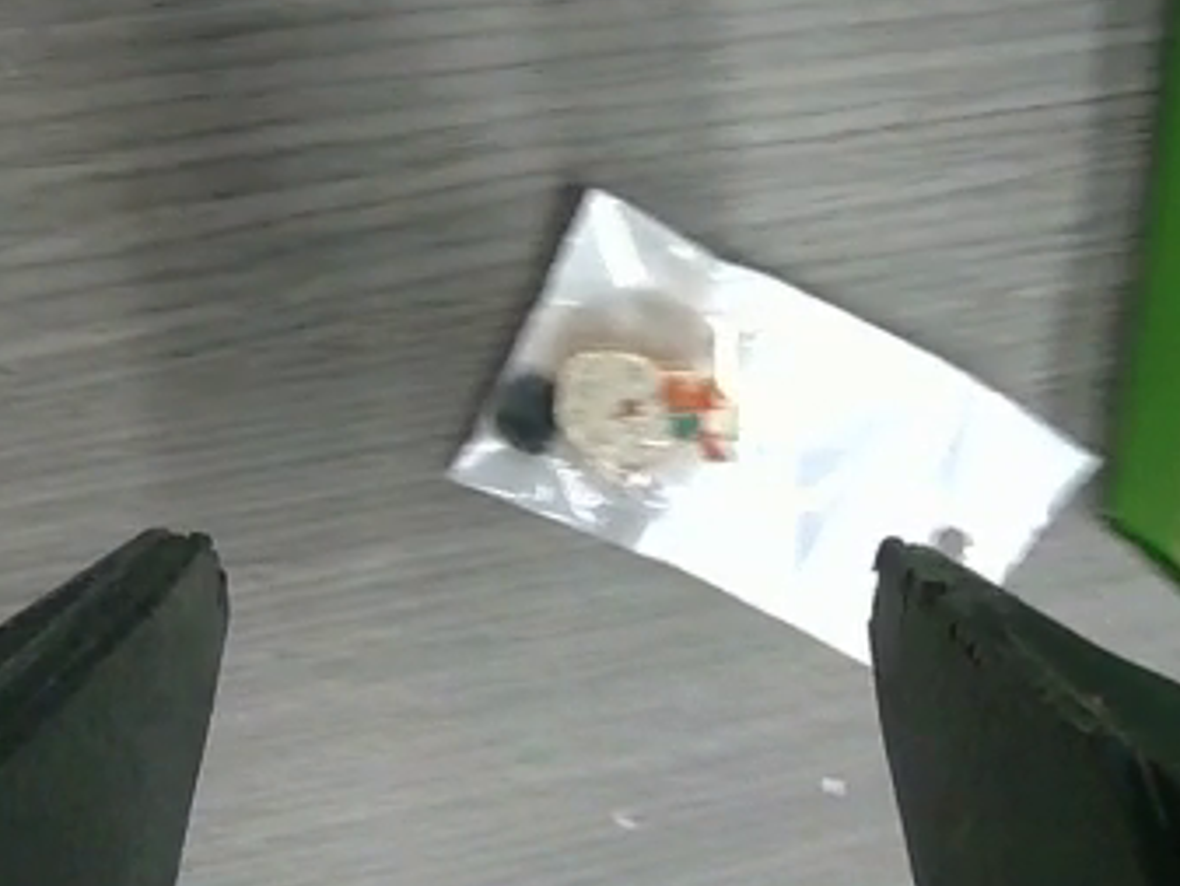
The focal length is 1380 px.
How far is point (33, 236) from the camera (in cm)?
16.5
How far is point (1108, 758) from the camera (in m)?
0.09
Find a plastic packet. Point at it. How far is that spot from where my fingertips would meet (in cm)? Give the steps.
Where the fingertips would meet: at (543, 575), depth ≈ 14.9 cm
Plastic packet: at (691, 414), depth ≈ 19.2 cm
Forward = object depth - fingertip depth = 19.2 - 14.9 = 4.3 cm
Right of the fingertips ≈ 2.0 cm
Down from the fingertips ≈ -1.7 cm
Distance = sqrt(forward^2 + right^2 + down^2) = sqrt(4.3^2 + 2.0^2 + (-1.7)^2) = 5.0 cm
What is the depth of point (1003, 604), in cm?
11.9
